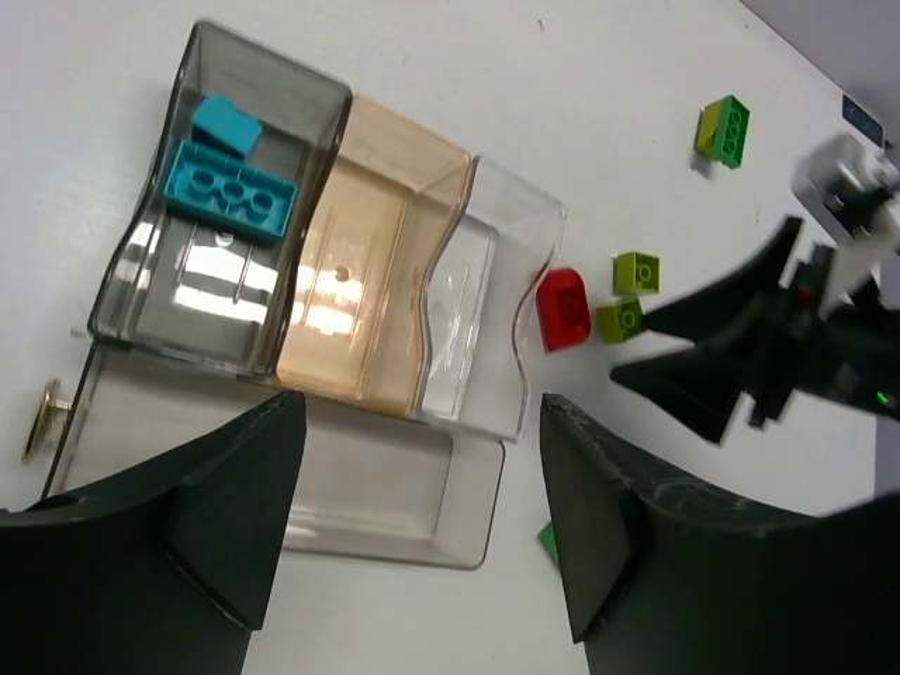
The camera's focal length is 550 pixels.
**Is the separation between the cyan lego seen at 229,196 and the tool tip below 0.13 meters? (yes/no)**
no

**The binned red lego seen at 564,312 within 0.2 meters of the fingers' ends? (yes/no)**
no

